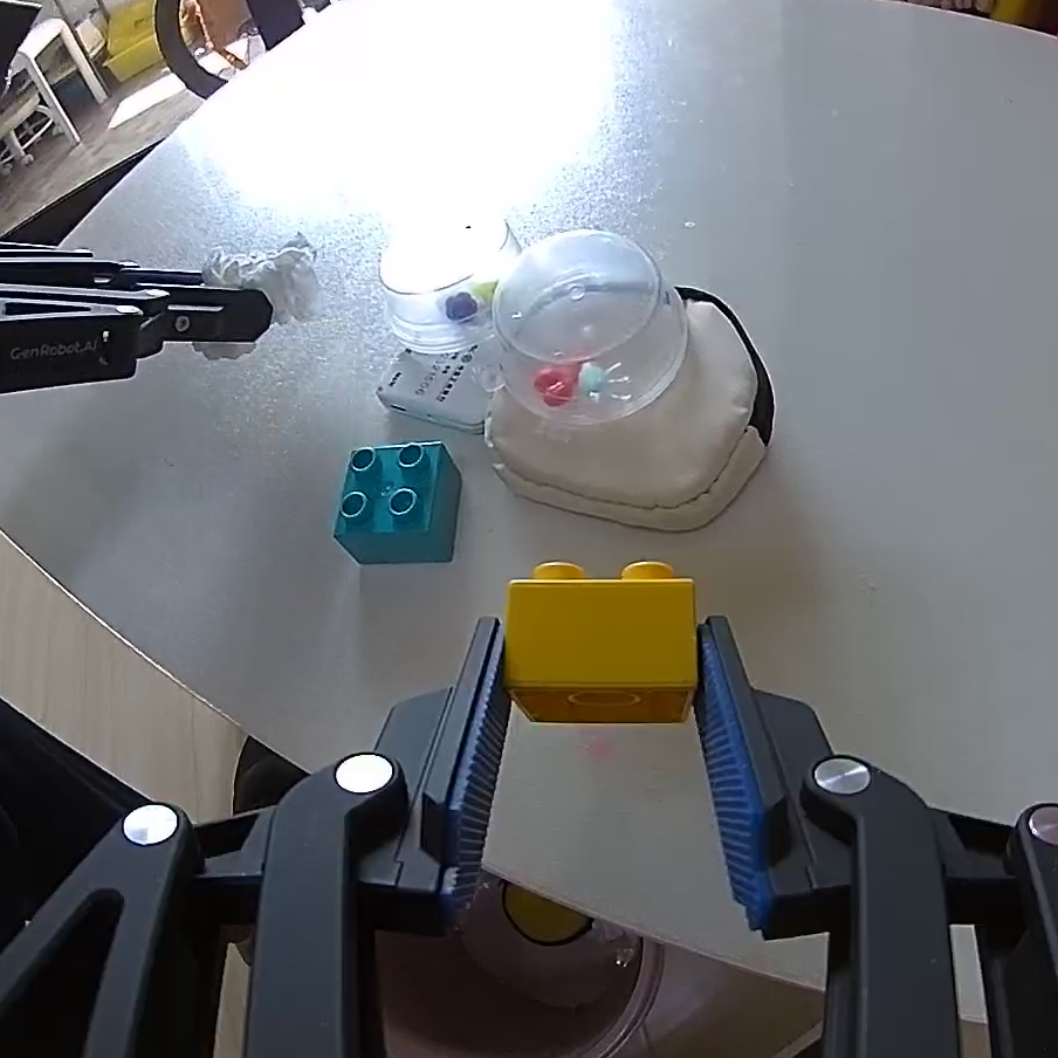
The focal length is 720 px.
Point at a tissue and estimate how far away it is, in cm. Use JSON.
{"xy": [270, 274], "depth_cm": 22.8}
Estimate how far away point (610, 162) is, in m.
0.31
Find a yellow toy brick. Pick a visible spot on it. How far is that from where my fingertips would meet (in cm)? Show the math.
Where the fingertips would meet: at (603, 662), depth ≈ 12.9 cm
Yellow toy brick: at (604, 643), depth ≈ 11.5 cm
Forward = object depth - fingertip depth = 11.5 - 12.9 = -1.4 cm
Right of the fingertips ≈ 0.0 cm
Down from the fingertips ≈ -0.7 cm
Straight-line distance = √(forward² + right² + down²) = √((-1.4)² + 0.0² + (-0.7)²) = 1.6 cm
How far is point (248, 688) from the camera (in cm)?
19.7
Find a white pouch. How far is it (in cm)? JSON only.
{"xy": [633, 455], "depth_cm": 20.1}
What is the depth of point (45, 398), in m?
0.30
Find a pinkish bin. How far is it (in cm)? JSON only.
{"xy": [481, 1052], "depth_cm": 34.8}
